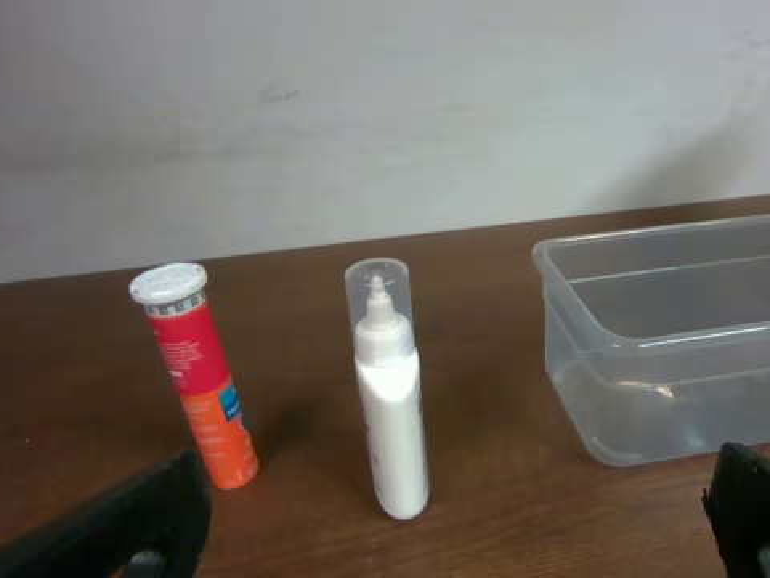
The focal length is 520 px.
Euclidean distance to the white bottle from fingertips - 16.4 centimeters
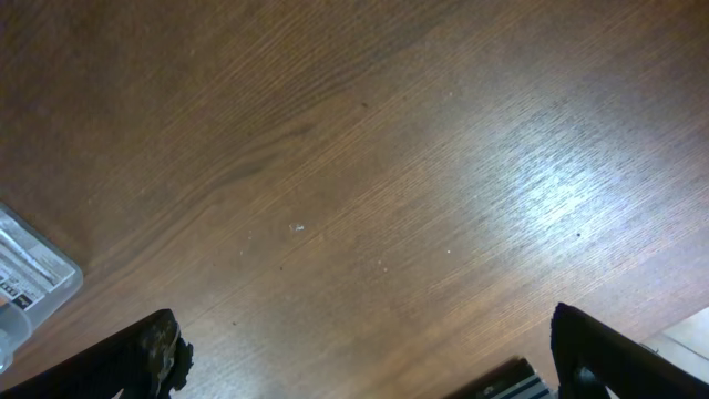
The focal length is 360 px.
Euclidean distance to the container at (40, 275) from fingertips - 30.9 centimeters
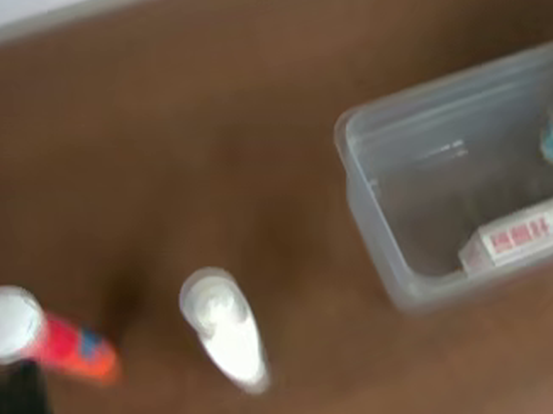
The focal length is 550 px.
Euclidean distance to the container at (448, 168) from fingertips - 39.1 centimeters
